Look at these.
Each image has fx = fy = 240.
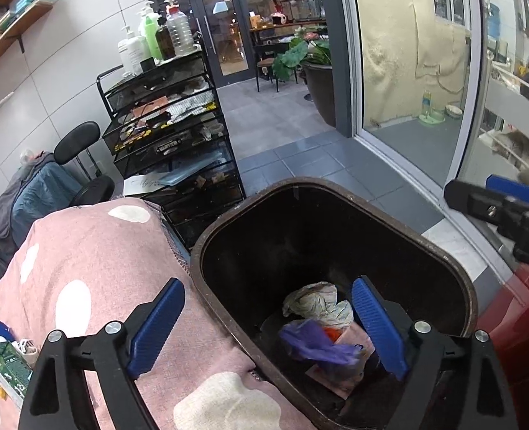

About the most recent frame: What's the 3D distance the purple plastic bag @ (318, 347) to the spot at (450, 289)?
~24.2 centimeters
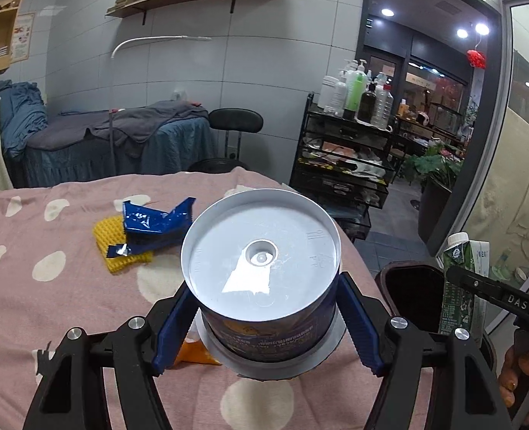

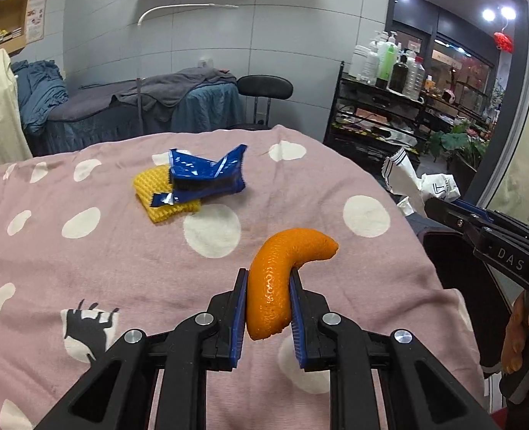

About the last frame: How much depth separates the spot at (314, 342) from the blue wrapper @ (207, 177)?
~19.2 centimeters
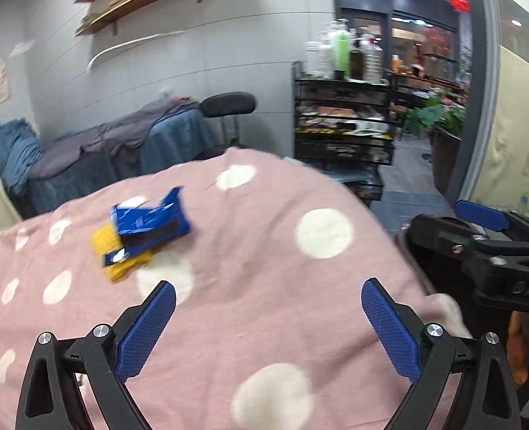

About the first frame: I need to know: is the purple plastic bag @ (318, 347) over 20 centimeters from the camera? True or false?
True
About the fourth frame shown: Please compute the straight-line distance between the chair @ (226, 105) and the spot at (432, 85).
~397.6 centimeters
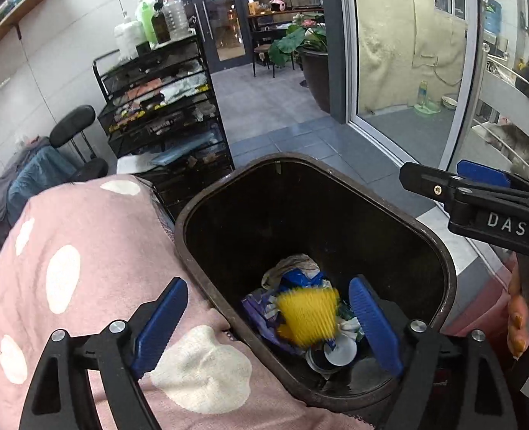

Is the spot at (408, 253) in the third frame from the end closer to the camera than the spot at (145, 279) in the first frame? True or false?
False
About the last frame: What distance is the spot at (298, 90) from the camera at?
~237.8 centimeters
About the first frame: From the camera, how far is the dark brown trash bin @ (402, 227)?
~23.3 centimeters
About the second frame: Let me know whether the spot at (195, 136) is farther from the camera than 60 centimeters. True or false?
True
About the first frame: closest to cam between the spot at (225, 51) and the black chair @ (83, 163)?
The black chair @ (83, 163)
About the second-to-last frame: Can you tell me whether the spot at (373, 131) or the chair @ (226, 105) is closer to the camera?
The spot at (373, 131)
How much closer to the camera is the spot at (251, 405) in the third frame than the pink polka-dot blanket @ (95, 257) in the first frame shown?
8.2 centimeters
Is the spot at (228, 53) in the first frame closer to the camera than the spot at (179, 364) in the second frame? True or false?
False
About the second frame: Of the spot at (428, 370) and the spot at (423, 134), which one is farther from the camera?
The spot at (423, 134)
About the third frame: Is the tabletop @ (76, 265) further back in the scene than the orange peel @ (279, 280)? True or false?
True
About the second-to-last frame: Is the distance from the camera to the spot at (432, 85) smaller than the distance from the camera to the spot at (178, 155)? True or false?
False
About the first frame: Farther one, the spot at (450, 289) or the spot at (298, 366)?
The spot at (298, 366)
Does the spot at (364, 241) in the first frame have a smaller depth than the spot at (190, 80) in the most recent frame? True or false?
True
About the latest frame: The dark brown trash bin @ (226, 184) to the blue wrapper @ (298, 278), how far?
~24.2 centimeters
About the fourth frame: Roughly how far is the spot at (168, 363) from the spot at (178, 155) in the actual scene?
~93.8 centimeters
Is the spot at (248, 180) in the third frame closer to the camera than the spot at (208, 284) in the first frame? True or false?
False
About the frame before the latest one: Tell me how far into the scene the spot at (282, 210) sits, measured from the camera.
~29.3 centimeters
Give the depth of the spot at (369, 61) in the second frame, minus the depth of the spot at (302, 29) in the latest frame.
180.9 centimeters
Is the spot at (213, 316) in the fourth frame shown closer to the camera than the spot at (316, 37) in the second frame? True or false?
True
